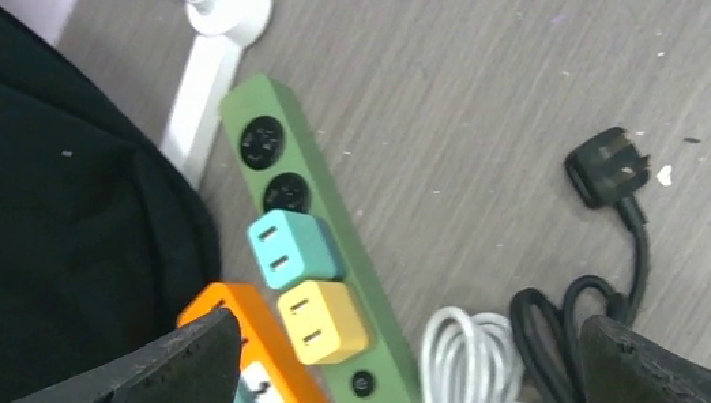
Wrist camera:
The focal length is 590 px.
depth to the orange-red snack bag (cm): no orange-red snack bag in this image
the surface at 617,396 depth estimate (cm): 10.9
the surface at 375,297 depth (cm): 35.1
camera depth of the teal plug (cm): 31.3
